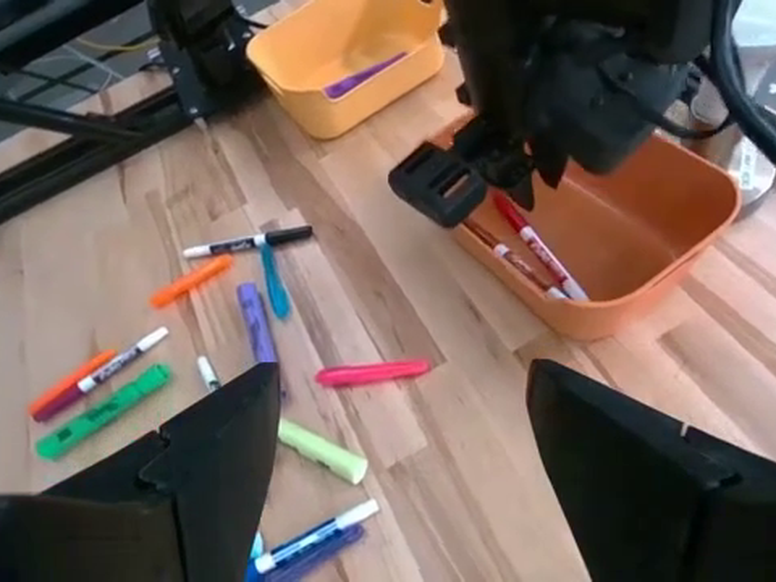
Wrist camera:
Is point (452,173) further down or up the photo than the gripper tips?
up
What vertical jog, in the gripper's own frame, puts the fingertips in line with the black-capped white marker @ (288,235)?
0.072 m down
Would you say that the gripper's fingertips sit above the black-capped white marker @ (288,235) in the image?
no
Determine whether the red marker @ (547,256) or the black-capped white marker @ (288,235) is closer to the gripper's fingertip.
the red marker
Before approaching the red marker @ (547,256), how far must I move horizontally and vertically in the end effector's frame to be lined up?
0.139 m right and 0.067 m down
